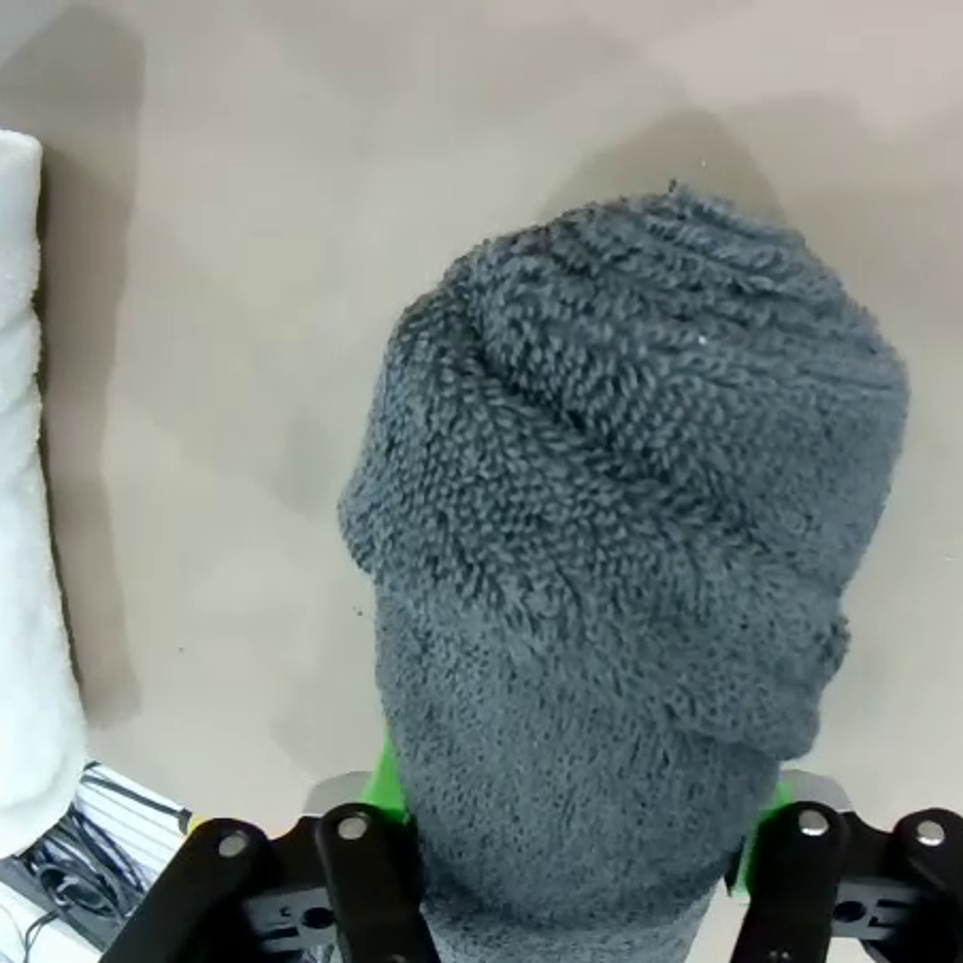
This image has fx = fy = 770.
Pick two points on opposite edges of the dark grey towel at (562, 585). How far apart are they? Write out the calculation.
True size ≈ 6.7 cm
Edge pixels: (340, 525), (842, 661)
Size in pixels = √((842 - 340)² + (661 - 525)²) = 520 px
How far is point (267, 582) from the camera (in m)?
0.18
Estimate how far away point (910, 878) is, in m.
0.09
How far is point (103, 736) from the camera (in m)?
0.23
